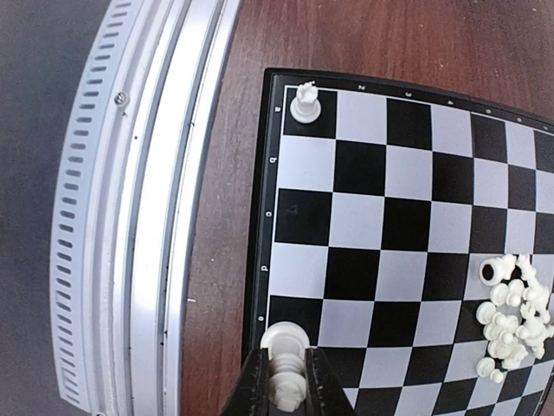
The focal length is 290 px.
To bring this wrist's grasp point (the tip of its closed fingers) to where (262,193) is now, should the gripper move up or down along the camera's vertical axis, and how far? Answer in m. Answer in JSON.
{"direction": "up", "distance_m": 0.062}

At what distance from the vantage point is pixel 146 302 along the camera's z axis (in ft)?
0.618

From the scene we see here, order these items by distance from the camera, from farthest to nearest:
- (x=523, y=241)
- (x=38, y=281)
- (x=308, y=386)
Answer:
(x=38, y=281), (x=523, y=241), (x=308, y=386)

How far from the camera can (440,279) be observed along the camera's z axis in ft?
0.536

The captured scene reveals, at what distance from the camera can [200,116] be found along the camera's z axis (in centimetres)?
19.0

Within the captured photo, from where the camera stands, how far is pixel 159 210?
7.45 inches

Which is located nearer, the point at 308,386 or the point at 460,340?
the point at 308,386

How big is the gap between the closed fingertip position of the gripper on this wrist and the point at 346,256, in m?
0.087

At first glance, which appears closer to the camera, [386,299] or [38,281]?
[386,299]

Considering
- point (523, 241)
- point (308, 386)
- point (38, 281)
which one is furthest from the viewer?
point (38, 281)

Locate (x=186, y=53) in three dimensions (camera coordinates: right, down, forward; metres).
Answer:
(-0.071, -0.113, 0.191)

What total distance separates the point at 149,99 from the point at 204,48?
0.180ft

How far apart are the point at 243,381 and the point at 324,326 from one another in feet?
0.342

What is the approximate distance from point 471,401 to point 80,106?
15.33 inches

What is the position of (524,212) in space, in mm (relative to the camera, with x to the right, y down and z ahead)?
(175, 5, 162)

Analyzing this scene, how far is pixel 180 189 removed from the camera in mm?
189

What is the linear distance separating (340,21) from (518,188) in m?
0.179

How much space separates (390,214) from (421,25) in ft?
0.513

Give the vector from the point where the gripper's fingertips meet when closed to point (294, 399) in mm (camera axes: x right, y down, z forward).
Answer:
(2, 2, -19)

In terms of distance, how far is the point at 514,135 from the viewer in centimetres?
16.4

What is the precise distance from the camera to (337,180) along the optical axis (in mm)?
169

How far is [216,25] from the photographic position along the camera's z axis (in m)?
0.192

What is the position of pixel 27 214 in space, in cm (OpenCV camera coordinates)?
(-22.6, 0.8, 19.3)

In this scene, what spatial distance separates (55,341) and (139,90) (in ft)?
0.752

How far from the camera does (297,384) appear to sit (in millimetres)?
76

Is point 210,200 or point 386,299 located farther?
point 210,200

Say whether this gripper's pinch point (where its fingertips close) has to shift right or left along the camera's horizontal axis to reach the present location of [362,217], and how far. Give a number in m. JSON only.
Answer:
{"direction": "right", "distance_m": 0.045}
